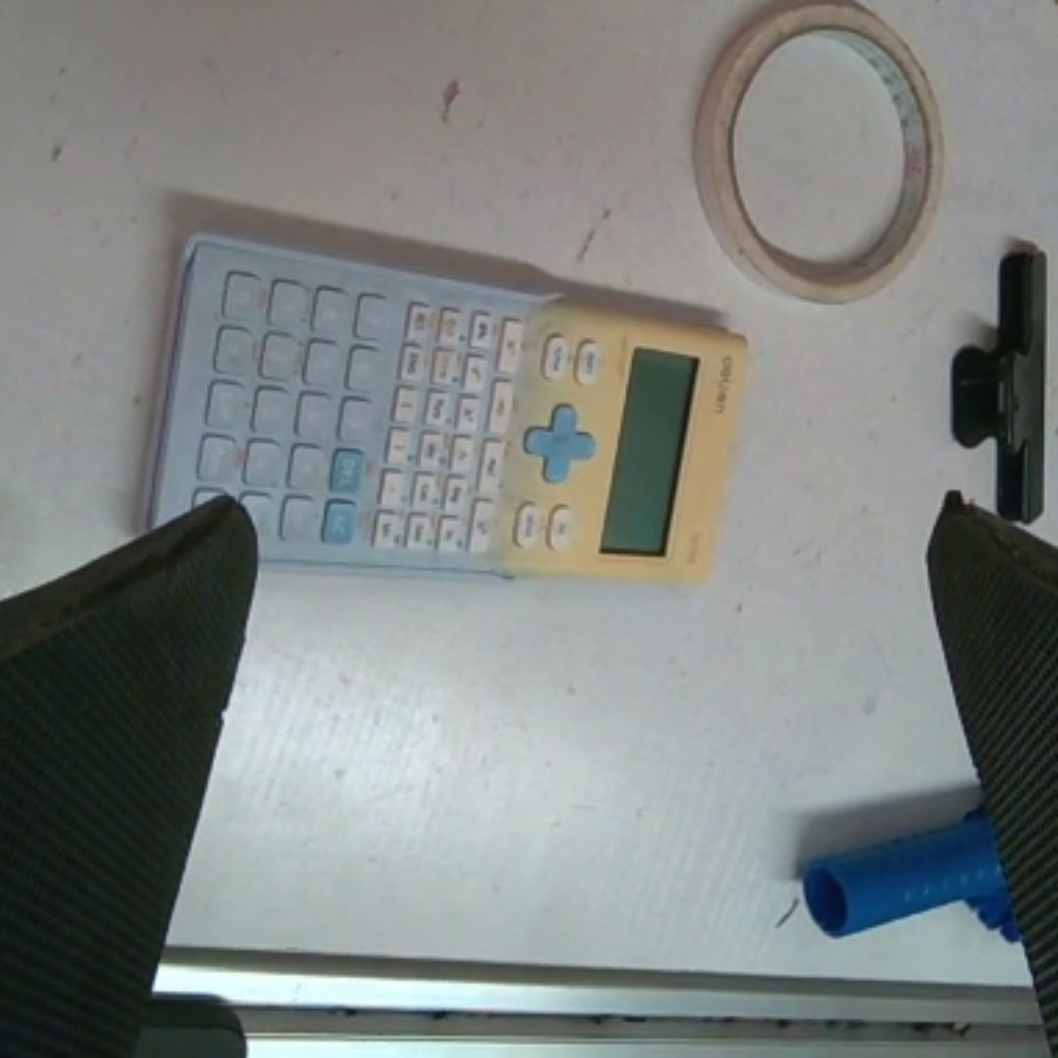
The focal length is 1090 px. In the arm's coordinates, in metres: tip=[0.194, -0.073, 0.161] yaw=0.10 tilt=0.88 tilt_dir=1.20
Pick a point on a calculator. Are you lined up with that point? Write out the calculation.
Calculator: pixel (400, 422)
Going straight down, the gripper lands at: (326, 408)
Error right in the picture ~ 0.019 m
Error up in the picture ~ -0.005 m
Picture right, in the arm's axes = (cos(yaw), sin(yaw)) = (cos(0.10), sin(0.10)) = (0.995, 0.100)
Picture up, in the arm's axes = (-sin(yaw), cos(yaw)) = (-0.100, 0.995)
Move = error right * picture right + error up * picture up = 0.019 * (0.995, 0.100) + (-0.005) * (-0.100, 0.995) = (0.019, -0.003) m
Goal = tip + move = (0.194, -0.073) + (0.019, -0.003) = (0.213, -0.076) m
Length of the move = sqrt(0.019**2 + (-0.003)**2) = 0.019 m
Lined up (within 0.02 m)? 0.019 < 0.02, so yes
